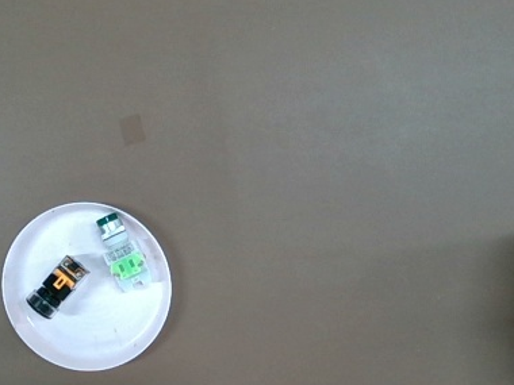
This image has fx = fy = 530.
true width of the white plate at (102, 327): 7 inches
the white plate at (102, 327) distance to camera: 23 inches
